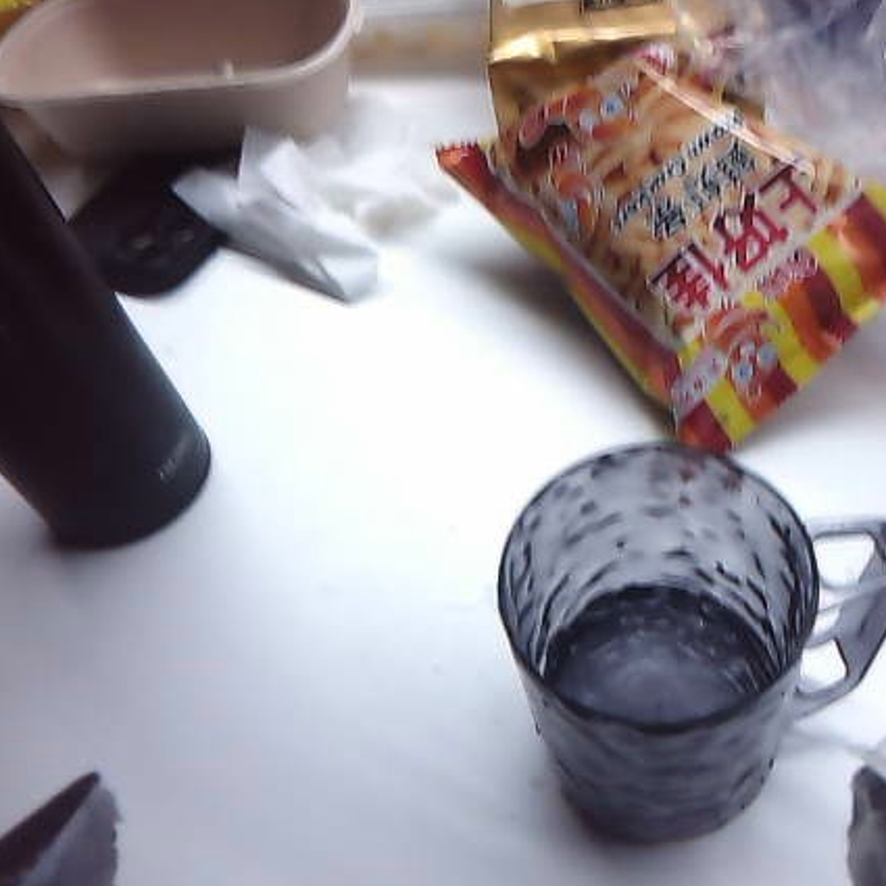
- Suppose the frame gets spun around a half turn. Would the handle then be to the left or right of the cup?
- left
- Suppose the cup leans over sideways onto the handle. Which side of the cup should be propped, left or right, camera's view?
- right
